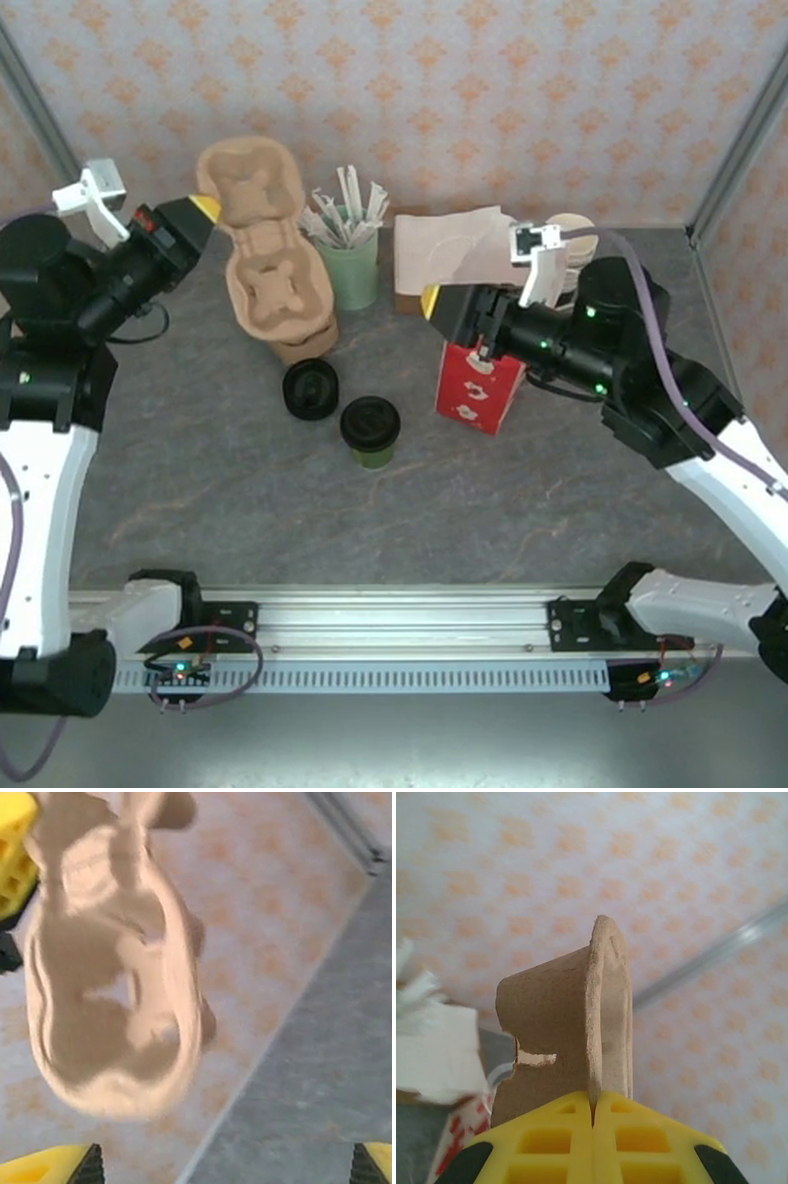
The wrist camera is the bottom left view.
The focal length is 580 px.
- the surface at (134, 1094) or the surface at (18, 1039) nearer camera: the surface at (134, 1094)
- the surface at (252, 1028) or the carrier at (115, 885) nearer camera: the carrier at (115, 885)
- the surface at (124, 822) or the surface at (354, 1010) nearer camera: the surface at (124, 822)
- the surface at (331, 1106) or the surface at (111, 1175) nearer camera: the surface at (331, 1106)
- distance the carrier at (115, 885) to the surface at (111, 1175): 65 centimetres
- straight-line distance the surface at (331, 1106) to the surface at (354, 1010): 13 centimetres
